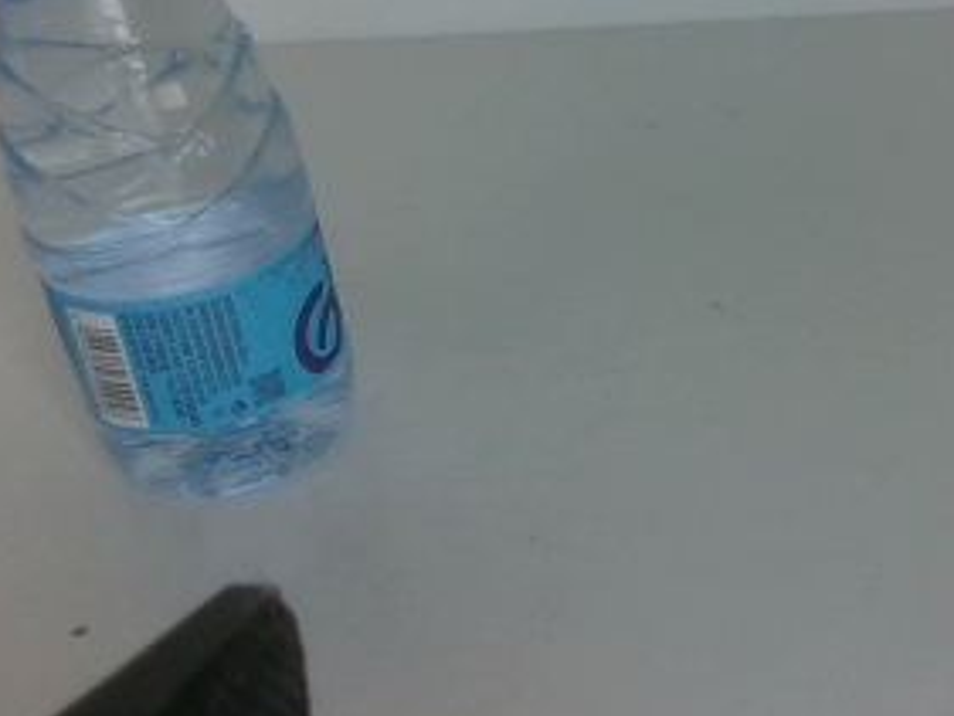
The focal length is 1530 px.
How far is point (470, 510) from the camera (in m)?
0.38
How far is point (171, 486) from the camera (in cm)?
38.5
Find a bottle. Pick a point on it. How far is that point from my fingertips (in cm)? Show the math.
Where the fingertips would meet: at (765, 699), depth ≈ 11.9 cm
Bottle: at (144, 127), depth ≈ 33.5 cm
Ahead = object depth - fingertip depth = 33.5 - 11.9 = 21.6 cm
Right of the fingertips ≈ -12.2 cm
Down from the fingertips ≈ -6.7 cm
Distance = sqrt(ahead^2 + right^2 + down^2) = sqrt(21.6^2 + (-12.2)^2 + (-6.7)^2) = 25.7 cm
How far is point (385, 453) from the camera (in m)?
0.40
